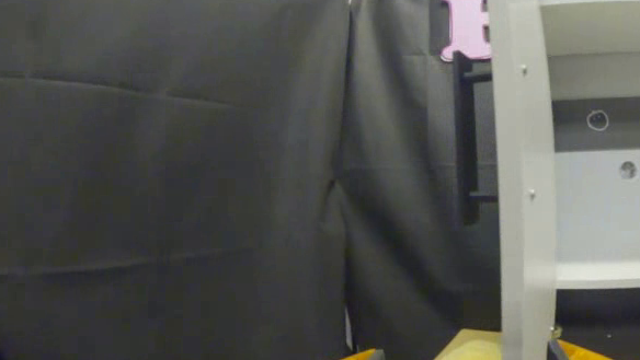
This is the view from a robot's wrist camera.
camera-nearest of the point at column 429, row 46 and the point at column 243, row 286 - the point at column 243, row 286
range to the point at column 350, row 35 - 48.5 inches
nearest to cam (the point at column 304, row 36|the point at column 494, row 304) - the point at column 494, row 304
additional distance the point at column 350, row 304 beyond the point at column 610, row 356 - 29.2 inches
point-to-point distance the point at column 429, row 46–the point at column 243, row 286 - 38.9 inches
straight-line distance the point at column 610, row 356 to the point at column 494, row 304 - 19.0 inches
